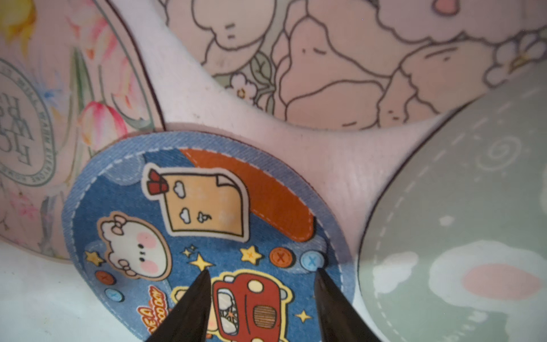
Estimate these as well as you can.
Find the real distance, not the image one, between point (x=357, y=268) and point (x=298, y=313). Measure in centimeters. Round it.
5 cm.

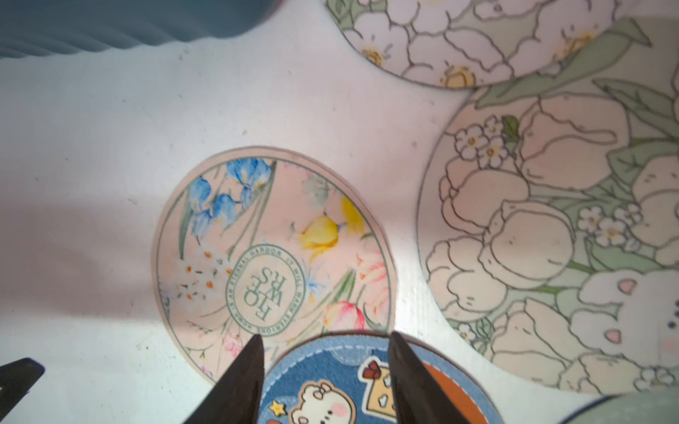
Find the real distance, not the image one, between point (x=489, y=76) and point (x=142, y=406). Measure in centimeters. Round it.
35 cm.

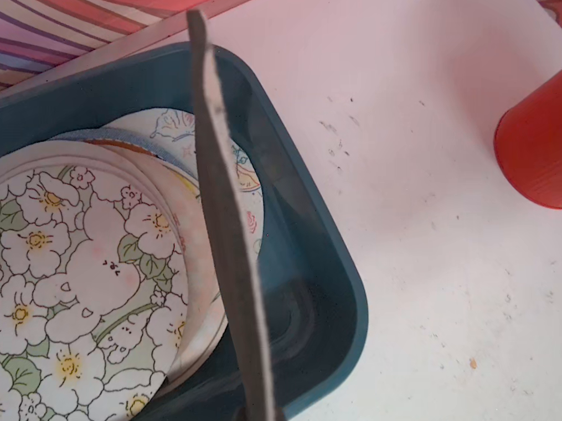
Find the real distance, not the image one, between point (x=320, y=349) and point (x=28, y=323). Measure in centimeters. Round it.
20 cm.

